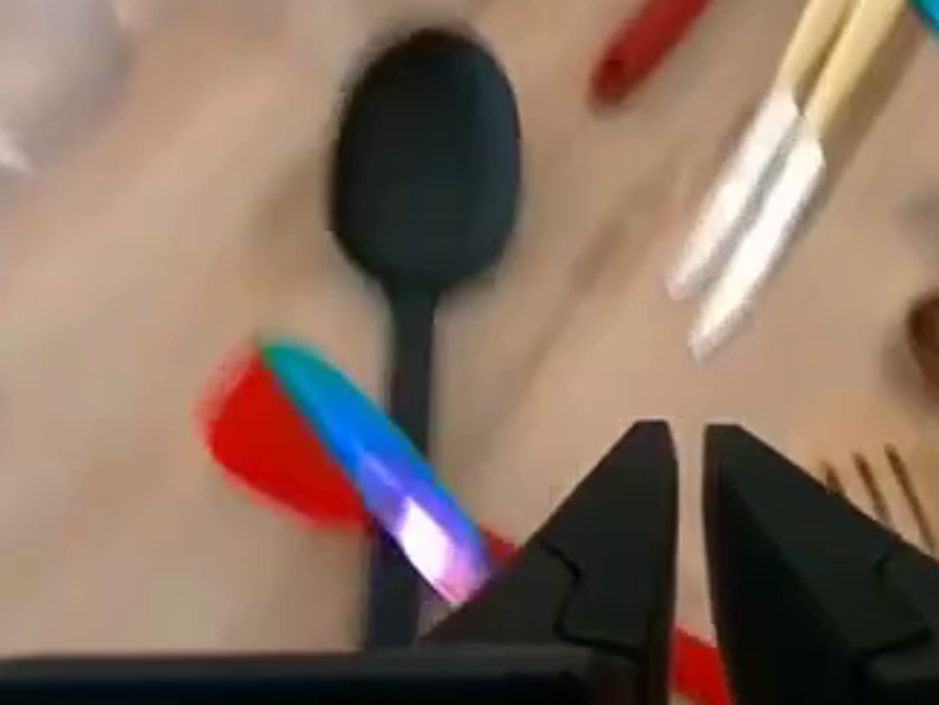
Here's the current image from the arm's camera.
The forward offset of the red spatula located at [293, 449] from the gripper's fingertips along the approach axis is 14.6 centimeters.
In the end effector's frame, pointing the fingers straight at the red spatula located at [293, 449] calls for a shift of 10.2 centimeters to the left and 8.0 centimeters down.
